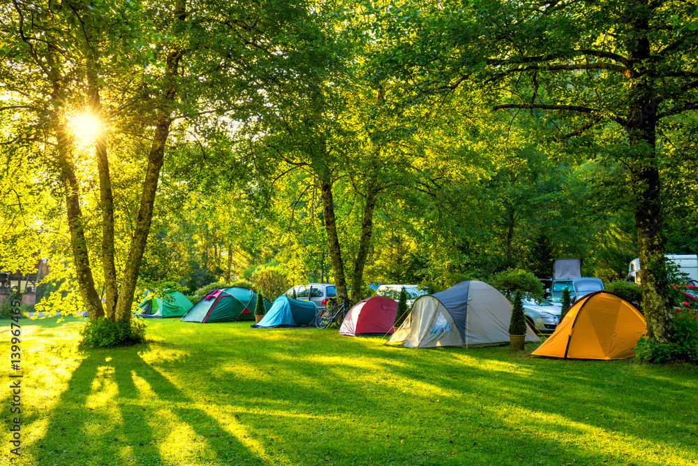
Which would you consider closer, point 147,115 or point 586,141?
point 586,141

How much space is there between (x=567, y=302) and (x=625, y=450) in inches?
477

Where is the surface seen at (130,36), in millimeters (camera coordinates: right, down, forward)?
(-2917, -2623, 6316)

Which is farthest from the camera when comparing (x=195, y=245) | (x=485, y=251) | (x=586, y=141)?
(x=195, y=245)

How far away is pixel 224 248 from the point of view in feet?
148

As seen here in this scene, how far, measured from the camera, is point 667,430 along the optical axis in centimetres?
578

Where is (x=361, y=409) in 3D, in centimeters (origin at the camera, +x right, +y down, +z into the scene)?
(19, 253, 679)

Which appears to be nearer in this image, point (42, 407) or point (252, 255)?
point (42, 407)

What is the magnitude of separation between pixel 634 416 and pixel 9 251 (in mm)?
14907

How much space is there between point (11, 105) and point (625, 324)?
1469 cm

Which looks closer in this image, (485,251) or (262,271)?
(485,251)

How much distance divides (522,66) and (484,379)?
243 inches

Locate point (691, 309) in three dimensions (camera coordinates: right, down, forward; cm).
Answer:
(691, 155, 954)

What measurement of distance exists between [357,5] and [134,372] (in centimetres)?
1272

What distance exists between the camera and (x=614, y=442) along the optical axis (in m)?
5.36

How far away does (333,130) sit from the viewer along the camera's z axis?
14578 millimetres

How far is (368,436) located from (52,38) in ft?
25.0

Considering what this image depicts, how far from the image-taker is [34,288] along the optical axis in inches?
1272

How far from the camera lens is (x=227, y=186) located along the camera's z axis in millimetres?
14711

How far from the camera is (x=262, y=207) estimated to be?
1418 centimetres

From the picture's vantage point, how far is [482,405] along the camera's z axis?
22.8 feet

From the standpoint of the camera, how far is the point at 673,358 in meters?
9.27

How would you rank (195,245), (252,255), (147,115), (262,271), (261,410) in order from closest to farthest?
(261,410), (147,115), (262,271), (195,245), (252,255)
